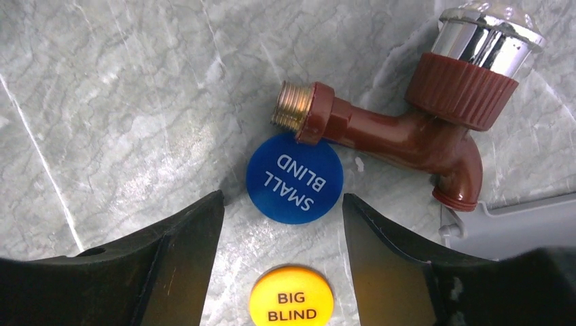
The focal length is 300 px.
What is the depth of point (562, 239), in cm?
16.5
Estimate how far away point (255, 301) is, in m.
0.17
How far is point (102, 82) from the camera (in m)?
0.14
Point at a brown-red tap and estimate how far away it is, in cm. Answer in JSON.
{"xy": [462, 85], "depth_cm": 10.7}
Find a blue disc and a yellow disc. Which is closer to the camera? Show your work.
Blue disc: at (295, 174), depth ≈ 14.7 cm
Yellow disc: at (291, 297), depth ≈ 16.7 cm
Compare the depths: 14.7 < 16.7
Closer to the camera: blue disc
